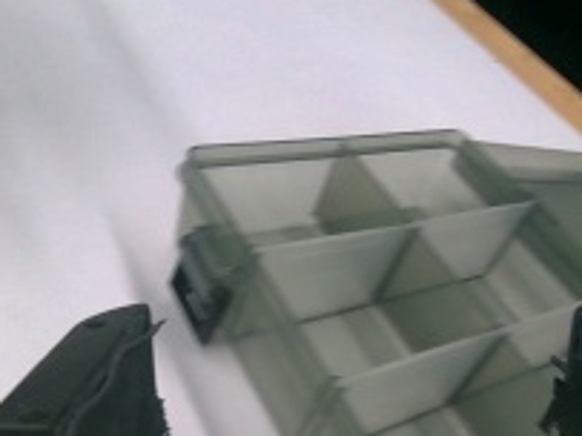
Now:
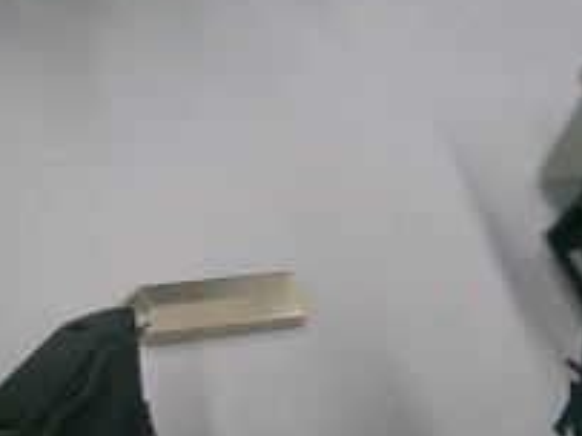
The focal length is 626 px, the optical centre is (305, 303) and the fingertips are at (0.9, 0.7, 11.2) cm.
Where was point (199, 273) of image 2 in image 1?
out of view
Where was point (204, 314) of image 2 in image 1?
out of view
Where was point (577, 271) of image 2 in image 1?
[188, 305]
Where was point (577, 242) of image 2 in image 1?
[184, 285]
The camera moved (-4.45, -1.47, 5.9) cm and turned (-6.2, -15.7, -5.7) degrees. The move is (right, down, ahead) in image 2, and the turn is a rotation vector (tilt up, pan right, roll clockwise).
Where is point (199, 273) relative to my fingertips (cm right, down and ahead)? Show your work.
Match in image 1: out of view, so can't triangulate
Depth ≈ 14.4 cm
Right of the camera = (x - centre x) × depth / focal length = (199 - 305) × 14.4 / 626 = -2.4 cm
Down from the camera = (y - centre y) × depth / focal length = (273 - 303) × 14.4 / 626 = -0.7 cm
From the fingertips = (right, down, depth) - fingertips = (-2.4, -0.7, 14.4) - (0.9, 0.7, 11.2) = (-3.3, -1.4, 3.2) cm
Is that point where the fingertips would close? no
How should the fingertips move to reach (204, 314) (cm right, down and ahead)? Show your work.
Match in image 1: out of view, so can't triangulate
Depth ≈ 13.7 cm
Right of the camera = (x - centre x) × depth / focal length = (204 - 305) × 13.7 / 626 = -2.2 cm
Down from the camera = (y - centre y) × depth / focal length = (314 - 303) × 13.7 / 626 = 0.2 cm
From the fingertips = (right, down, depth) - fingertips = (-2.2, 0.2, 13.7) - (0.9, 0.7, 11.2) = (-3.1, -0.5, 2.5) cm
Is that point where the fingertips would close? no
